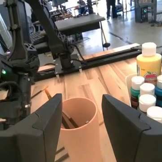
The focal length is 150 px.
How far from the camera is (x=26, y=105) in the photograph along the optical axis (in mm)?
336

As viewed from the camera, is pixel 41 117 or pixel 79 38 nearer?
pixel 41 117

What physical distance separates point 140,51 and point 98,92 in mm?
331

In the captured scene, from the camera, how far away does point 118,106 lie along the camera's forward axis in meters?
0.09

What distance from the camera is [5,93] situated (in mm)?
317

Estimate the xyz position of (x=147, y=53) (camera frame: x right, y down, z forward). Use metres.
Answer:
(0.142, -0.058, 0.321)

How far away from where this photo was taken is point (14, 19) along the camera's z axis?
0.37 meters

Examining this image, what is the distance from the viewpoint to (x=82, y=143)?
0.22 metres

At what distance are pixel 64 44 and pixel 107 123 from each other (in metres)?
0.54

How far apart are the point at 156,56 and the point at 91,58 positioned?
417 millimetres

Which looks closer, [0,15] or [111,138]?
[111,138]

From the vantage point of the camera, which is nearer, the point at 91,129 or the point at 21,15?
the point at 91,129

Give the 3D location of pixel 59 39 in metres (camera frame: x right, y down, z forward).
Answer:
(-0.085, -0.163, 0.568)

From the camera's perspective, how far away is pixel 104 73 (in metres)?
0.60

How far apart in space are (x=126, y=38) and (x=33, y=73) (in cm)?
370.3

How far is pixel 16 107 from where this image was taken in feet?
0.95

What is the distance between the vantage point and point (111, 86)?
0.51m
